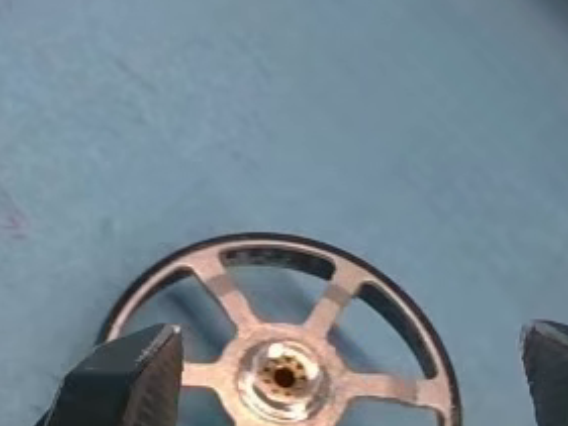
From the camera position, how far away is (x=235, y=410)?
0.589 feet

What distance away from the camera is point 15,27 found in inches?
9.42

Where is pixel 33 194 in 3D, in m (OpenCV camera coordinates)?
(-0.066, -0.005, 0.210)

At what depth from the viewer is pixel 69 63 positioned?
242 millimetres

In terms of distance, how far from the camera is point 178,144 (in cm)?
24.5

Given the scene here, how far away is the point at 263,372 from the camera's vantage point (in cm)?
18.5

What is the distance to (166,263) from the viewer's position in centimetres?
20.1

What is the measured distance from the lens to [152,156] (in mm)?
238

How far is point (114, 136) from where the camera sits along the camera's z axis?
0.771ft

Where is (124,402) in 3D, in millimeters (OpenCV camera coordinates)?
(-16, 19, 77)

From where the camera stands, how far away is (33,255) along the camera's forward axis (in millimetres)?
200

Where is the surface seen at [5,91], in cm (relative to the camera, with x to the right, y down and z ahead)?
(-7.8, -3.4, 22.4)
